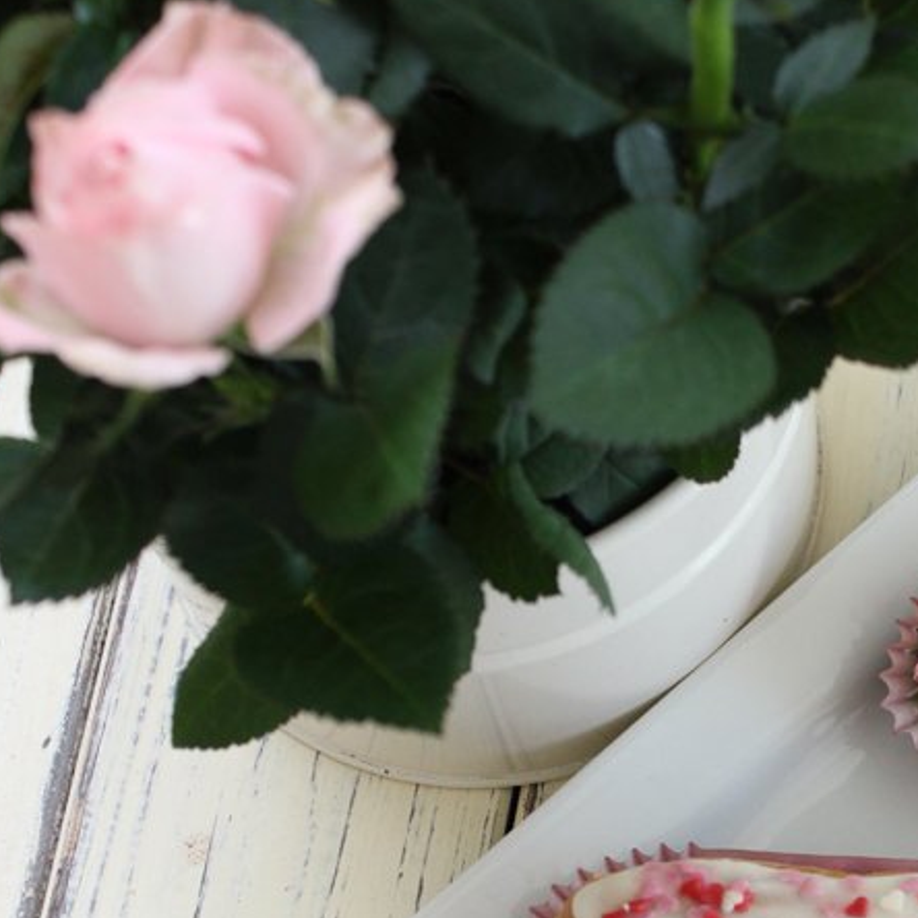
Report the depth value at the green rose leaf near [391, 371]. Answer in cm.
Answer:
That's 38.3 centimetres.
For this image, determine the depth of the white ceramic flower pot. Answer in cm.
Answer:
About 50.4 centimetres.
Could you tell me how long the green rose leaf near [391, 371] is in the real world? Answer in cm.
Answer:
My estimate is 4.4 centimetres.
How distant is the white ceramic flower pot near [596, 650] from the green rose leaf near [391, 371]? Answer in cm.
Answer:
Around 12.6 centimetres, point to point.
